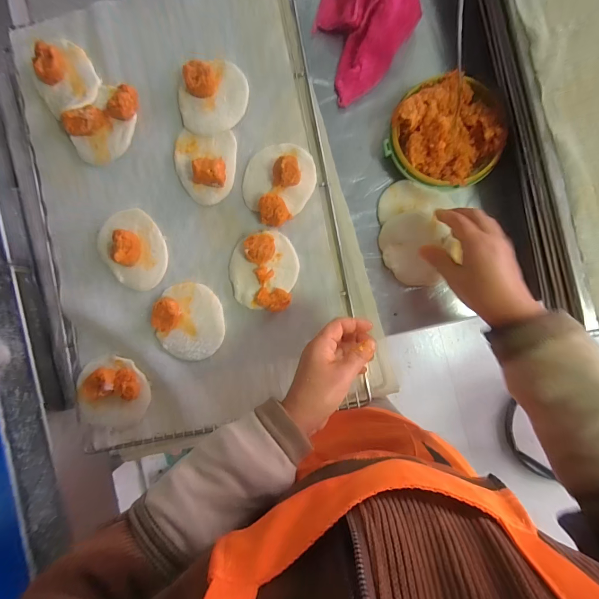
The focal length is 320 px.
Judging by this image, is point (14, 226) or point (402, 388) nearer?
point (14, 226)

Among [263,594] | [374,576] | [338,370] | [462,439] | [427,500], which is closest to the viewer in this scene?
[374,576]

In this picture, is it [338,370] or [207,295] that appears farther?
[207,295]

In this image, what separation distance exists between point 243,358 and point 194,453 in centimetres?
15.7

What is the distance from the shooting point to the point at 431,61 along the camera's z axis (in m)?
0.45

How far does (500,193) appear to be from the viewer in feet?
1.49

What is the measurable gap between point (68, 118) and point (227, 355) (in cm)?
37.1

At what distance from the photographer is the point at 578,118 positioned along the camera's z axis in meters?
0.35

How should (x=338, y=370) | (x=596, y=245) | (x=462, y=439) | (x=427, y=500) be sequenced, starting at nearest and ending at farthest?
1. (x=427, y=500)
2. (x=338, y=370)
3. (x=596, y=245)
4. (x=462, y=439)

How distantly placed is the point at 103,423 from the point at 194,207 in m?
0.31

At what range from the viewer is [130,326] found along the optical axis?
0.43 meters

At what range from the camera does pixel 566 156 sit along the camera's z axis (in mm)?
348

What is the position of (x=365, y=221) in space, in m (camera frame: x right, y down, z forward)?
(0.090, -0.106, 0.440)

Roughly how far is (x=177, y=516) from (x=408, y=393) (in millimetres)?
1083

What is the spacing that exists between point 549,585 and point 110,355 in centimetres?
46.6

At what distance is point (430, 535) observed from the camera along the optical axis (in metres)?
0.18

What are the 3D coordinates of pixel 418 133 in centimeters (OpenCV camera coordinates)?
(14.7, -20.4, 39.7)

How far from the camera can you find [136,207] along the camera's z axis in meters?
0.44

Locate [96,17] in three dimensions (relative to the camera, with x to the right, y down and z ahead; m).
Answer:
(-0.279, -0.388, 0.446)

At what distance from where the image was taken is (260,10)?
1.423ft

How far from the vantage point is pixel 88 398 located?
1.371 ft

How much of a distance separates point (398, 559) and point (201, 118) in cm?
49.4

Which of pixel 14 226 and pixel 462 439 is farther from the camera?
pixel 462 439
